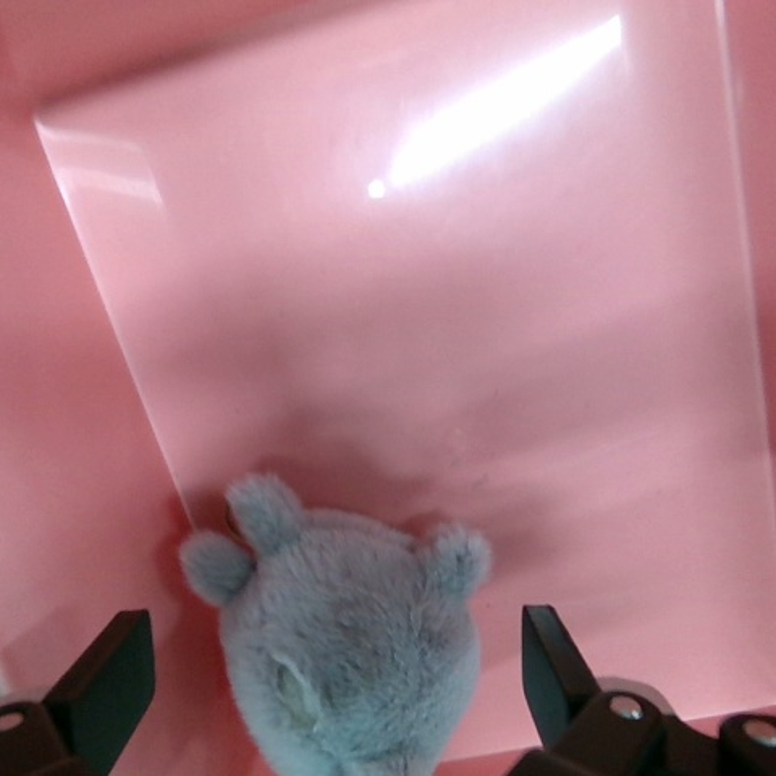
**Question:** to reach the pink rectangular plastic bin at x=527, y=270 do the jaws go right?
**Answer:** yes

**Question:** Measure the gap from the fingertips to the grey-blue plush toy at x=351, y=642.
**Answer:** 3.3 cm

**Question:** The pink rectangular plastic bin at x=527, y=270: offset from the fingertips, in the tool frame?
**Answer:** 6.2 cm to the right, then 9.4 cm up, then 6.1 cm forward

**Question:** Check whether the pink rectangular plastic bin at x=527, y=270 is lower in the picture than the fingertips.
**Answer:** no

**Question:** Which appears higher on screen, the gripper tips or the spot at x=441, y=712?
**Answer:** the gripper tips

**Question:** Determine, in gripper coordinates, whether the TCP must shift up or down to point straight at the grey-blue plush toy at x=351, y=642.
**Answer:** down

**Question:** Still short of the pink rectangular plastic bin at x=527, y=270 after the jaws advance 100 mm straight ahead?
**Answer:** no

